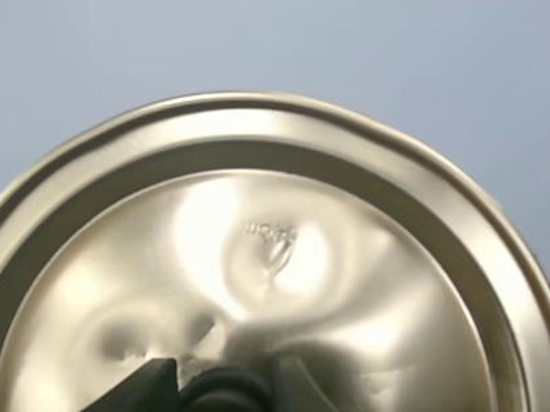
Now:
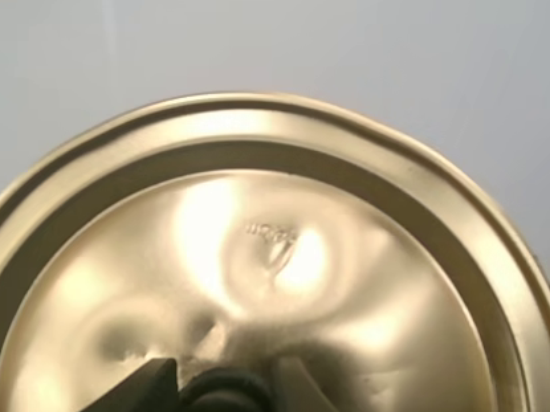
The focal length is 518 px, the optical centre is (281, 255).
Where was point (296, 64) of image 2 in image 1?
[283, 47]
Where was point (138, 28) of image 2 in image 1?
[122, 10]
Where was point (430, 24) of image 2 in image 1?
[418, 7]
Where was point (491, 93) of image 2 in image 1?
[479, 77]
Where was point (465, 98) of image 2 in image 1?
[454, 83]
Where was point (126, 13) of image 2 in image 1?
out of view
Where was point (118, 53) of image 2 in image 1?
[102, 36]
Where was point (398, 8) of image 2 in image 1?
out of view
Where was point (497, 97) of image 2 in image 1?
[486, 81]
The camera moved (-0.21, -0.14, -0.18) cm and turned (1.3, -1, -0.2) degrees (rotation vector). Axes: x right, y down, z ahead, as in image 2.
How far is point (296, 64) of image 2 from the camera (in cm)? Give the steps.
Match in image 1: (283, 47)
Lens distortion: small
Corrected for the turn = (283, 47) rotated by (-1.3, 1, 0.2) degrees = (293, 61)
Parallax in x = 293 − 296 = -3 px, too small to triangulate
Depth ≈ 29.8 cm
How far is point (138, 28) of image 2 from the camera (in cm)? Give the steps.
Match in image 1: (122, 10)
Lens distortion: small
Corrected for the turn = (122, 10) rotated by (-1.3, 1, 0.2) degrees = (134, 25)
Parallax in x = 134 − 138 = -4 px, too small to triangulate
Depth ≈ 30.2 cm
